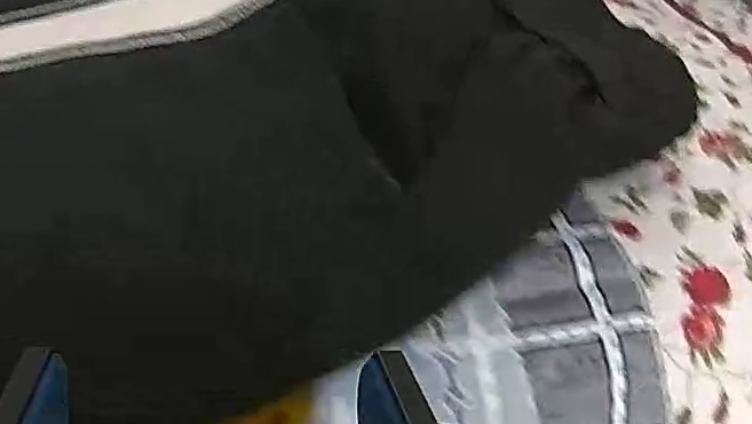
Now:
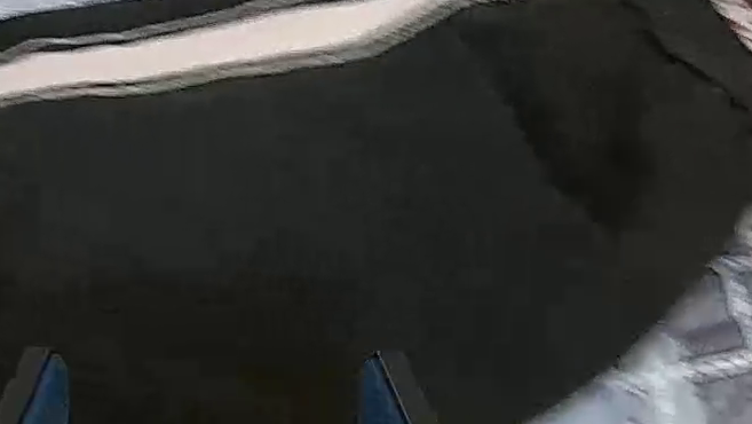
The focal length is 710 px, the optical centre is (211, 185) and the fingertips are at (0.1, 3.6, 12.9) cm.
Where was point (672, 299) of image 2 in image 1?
[491, 265]
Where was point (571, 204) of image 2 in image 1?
[388, 172]
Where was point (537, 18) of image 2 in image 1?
out of view
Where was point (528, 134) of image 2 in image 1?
[352, 104]
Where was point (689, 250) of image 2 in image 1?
[514, 215]
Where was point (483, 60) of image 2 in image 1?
[321, 34]
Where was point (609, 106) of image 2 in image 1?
[444, 75]
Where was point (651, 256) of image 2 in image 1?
[467, 221]
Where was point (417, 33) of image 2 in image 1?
[257, 10]
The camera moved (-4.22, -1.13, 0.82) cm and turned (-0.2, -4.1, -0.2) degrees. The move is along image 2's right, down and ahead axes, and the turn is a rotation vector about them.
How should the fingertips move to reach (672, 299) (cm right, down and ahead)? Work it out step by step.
Same point in image 1: (491, 265)
Lens distortion: too large to triangulate
Depth by eye ~ 16.5 cm
Right of the camera ~ 12.8 cm
Down from the camera ~ 3.2 cm
Offset = (right, down, depth) - fingertips = (12.8, 3.2, 16.5) - (0.1, 3.6, 12.9) = (12.7, -0.4, 3.6) cm
Between the fingers? no
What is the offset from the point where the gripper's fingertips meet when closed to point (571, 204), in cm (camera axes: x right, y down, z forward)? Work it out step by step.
Same point in image 1: (388, 172)
Lens distortion: too large to triangulate
Depth by eye ~ 19.9 cm
Right of the camera ~ 11.1 cm
Down from the camera ~ 0.6 cm
Offset = (right, down, depth) - fingertips = (11.1, 0.6, 19.9) - (0.1, 3.6, 12.9) = (11.0, -3.0, 7.0) cm
Between the fingers? no
